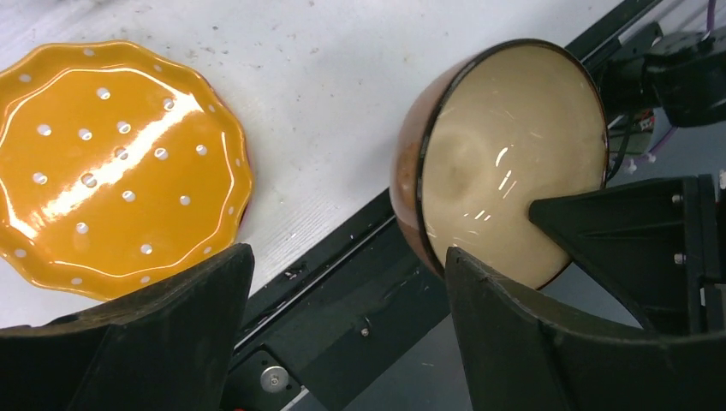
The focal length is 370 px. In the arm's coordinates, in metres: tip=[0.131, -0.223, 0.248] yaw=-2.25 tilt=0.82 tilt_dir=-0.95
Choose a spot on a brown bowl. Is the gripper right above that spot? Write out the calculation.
Brown bowl: at (502, 147)
Going straight down, the gripper lands at: (292, 202)
Offset right in the picture: about 0.113 m
Offset up in the picture: about 0.049 m
Picture right, in the arm's axes = (cos(yaw), sin(yaw)) = (cos(-2.25), sin(-2.25)) = (-0.628, -0.778)
Picture up, in the arm's axes = (-sin(yaw), cos(yaw)) = (0.778, -0.628)
Move = offset right * picture right + offset up * picture up = 0.113 * (-0.628, -0.778) + 0.049 * (0.778, -0.628) = (-0.033, -0.119) m
New position = tip + move = (0.131, -0.223) + (-0.033, -0.119) = (0.098, -0.342) m
Length of the move = sqrt((-0.033)^2 + (-0.119)^2) = 0.123 m
Lined up (within 0.02 m)? 0.123 >= 0.02, so no
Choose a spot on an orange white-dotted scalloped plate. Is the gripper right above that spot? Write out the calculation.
Orange white-dotted scalloped plate: at (127, 173)
Going straight down, the gripper lands at: (292, 202)
Offset right in the picture: about -0.135 m
Offset up in the picture: about 0.030 m
Picture right, in the arm's axes = (cos(yaw), sin(yaw)) = (cos(-2.25), sin(-2.25)) = (-0.628, -0.778)
Picture up, in the arm's axes = (-sin(yaw), cos(yaw)) = (0.778, -0.628)
Move = offset right * picture right + offset up * picture up = -0.135 * (-0.628, -0.778) + 0.030 * (0.778, -0.628) = (0.108, 0.086) m
New position = tip + move = (0.131, -0.223) + (0.108, 0.086) = (0.239, -0.137) m
Length of the move = sqrt(0.108^2 + 0.086^2) = 0.138 m
Lined up (within 0.02 m)? 0.138 >= 0.02, so no
